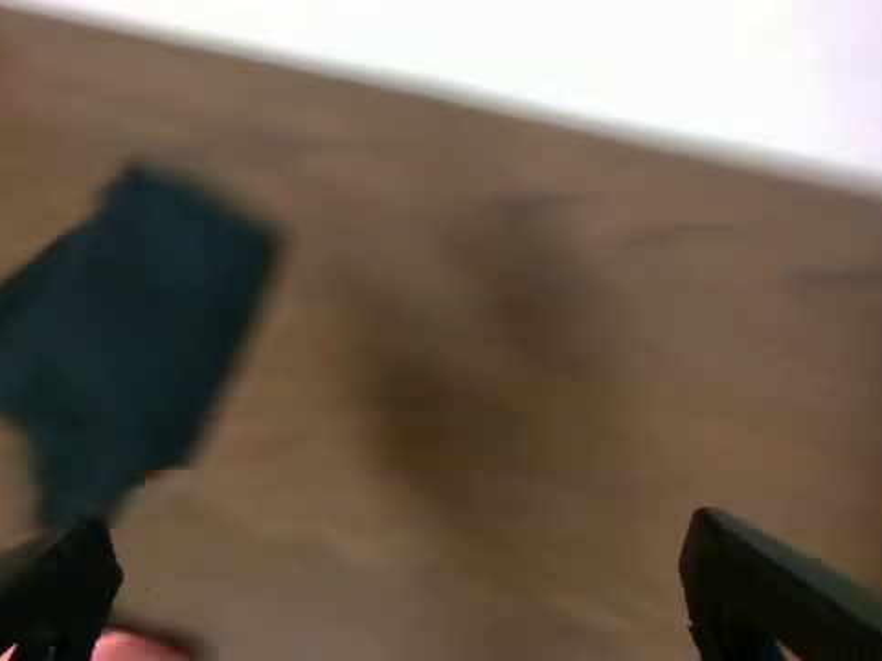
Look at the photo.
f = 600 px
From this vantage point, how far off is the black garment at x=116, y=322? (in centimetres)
The black garment at x=116, y=322 sits about 33.4 cm away.
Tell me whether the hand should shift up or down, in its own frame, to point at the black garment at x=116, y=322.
It's down in the gripper's frame.
